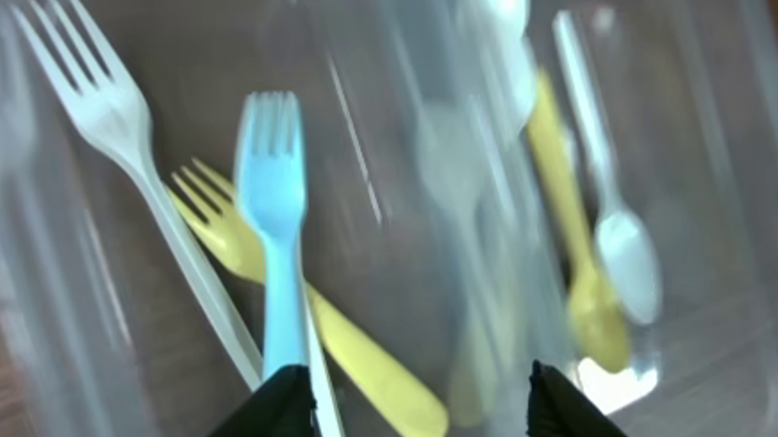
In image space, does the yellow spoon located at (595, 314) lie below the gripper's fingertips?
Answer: No
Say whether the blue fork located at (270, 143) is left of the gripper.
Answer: Yes
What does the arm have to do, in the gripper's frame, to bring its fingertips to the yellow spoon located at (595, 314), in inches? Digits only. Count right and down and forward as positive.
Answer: 3.3, 4.2, 6.1
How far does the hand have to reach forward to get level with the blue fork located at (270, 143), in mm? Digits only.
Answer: 140
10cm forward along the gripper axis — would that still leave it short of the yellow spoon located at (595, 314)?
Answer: Yes
